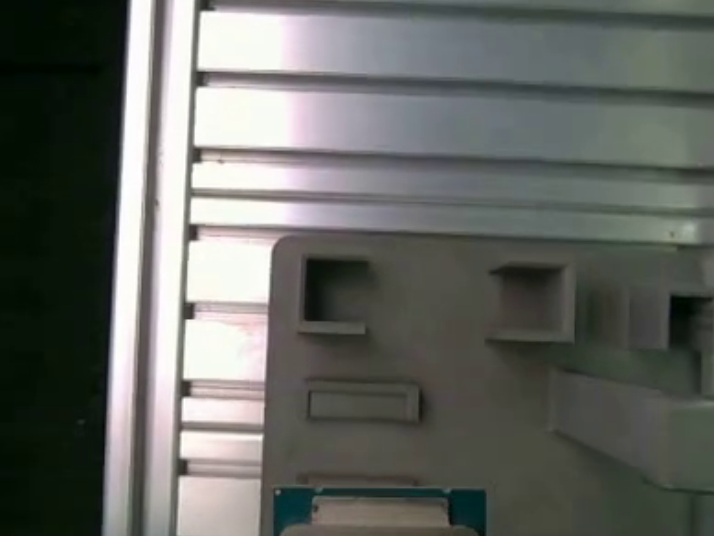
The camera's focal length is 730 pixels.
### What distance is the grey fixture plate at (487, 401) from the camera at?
~36.3 centimetres

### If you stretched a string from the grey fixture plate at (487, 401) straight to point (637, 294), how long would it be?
~8.9 centimetres

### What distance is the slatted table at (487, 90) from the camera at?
~38.3 centimetres

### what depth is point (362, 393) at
~35.1 centimetres

